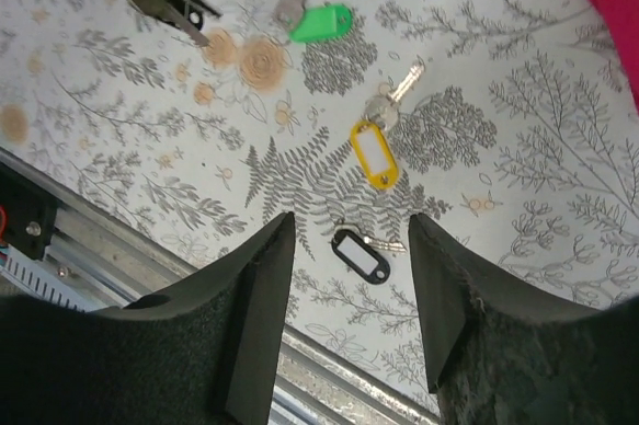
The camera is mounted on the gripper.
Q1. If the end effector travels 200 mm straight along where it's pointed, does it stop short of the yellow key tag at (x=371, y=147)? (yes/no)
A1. no

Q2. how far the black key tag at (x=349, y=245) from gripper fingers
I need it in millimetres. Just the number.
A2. 161

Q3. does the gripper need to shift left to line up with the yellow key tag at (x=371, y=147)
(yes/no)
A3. no

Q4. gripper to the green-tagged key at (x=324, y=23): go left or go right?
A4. left

